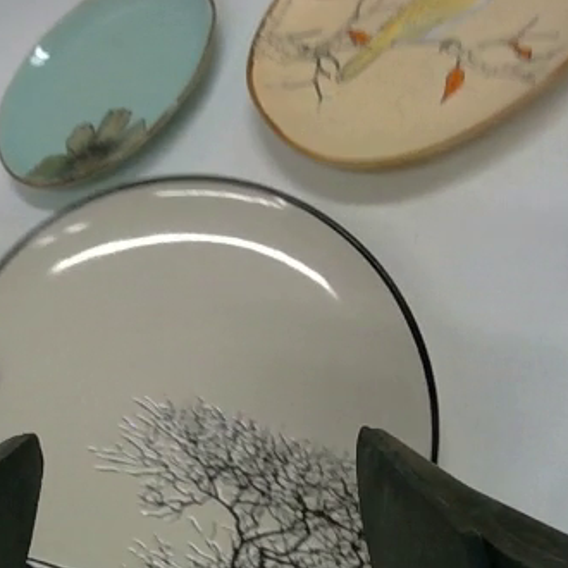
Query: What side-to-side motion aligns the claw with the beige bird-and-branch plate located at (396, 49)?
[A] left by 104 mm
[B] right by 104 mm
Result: B
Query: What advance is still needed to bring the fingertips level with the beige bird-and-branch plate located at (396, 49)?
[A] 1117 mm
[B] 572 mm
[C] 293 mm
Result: C
